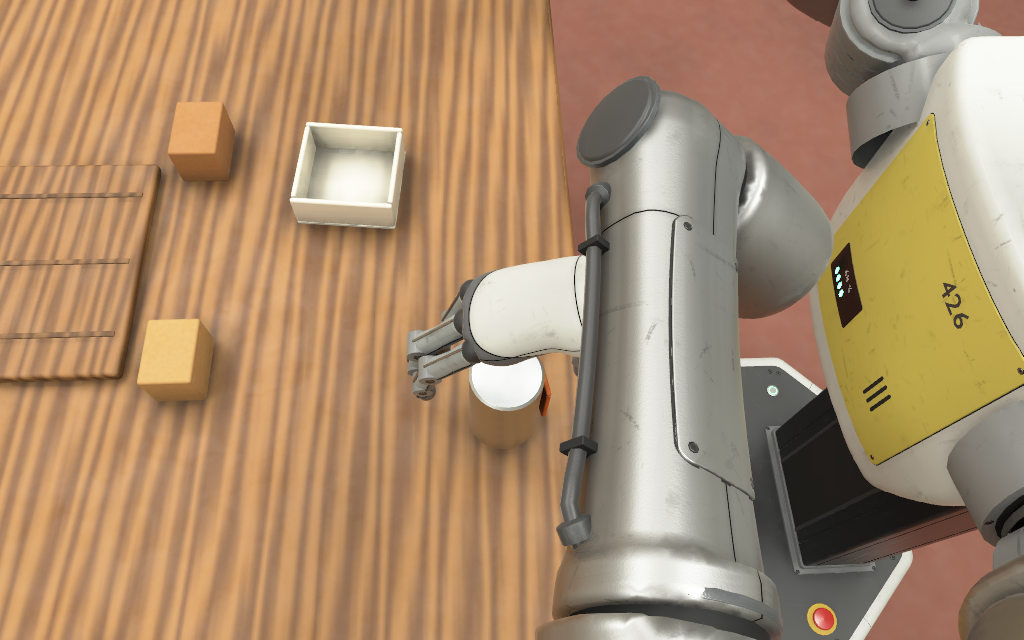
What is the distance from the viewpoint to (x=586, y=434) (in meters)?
0.27

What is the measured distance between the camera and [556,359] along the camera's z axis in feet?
2.56

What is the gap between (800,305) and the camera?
1739 mm

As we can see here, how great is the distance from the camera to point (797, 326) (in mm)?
1715

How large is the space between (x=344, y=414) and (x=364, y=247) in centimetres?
19.4

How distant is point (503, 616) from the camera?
66.8 centimetres

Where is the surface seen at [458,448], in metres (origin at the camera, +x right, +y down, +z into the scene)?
(-0.053, 0.126, 0.734)

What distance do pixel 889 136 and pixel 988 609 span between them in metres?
0.41

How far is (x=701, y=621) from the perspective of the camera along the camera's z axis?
217mm

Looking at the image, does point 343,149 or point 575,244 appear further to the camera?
point 575,244

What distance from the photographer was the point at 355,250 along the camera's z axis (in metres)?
0.83

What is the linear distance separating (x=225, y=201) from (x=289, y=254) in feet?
0.35

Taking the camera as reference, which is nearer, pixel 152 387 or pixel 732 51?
pixel 152 387

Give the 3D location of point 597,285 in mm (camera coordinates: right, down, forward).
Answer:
(35, -14, 308)

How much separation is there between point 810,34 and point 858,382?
1798 mm

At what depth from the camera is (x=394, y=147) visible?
0.87 meters

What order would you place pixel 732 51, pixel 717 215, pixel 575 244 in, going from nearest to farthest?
pixel 717 215
pixel 575 244
pixel 732 51

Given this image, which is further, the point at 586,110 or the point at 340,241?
the point at 586,110

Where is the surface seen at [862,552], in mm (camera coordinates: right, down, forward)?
(514, 341, 1095)

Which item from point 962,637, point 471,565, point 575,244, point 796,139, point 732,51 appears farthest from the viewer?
point 732,51

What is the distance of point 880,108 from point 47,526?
32.04 inches

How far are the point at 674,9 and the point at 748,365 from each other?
1.24 metres

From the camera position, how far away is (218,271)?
0.81 m
